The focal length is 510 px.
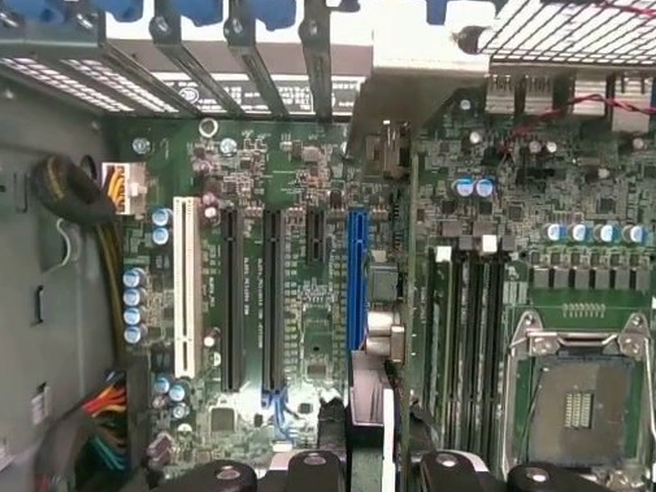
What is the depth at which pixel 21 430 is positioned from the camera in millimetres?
188

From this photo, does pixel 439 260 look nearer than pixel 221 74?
No

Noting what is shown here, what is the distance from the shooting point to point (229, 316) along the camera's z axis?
9.93 inches

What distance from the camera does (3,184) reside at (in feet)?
0.580

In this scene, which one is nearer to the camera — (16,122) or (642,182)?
(16,122)

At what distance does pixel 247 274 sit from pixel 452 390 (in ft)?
0.387

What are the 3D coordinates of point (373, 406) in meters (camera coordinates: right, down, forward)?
(0.012, 0.042, 0.131)

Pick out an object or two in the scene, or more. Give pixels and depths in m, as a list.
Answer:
- gpu [372, 423]: 0.126 m
- motherboard [544, 204]: 0.250 m

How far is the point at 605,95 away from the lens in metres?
0.220

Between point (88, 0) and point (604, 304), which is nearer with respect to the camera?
point (88, 0)

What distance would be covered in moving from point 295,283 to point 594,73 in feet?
0.540

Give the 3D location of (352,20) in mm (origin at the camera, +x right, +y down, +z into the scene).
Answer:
(7, -62, 141)

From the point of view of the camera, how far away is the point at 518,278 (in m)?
0.252

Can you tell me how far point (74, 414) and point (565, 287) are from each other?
22.9 cm

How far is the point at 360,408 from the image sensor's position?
132 mm

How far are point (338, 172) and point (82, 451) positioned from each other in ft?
0.540

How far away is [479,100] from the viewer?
243 mm

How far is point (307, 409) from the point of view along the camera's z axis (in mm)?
257
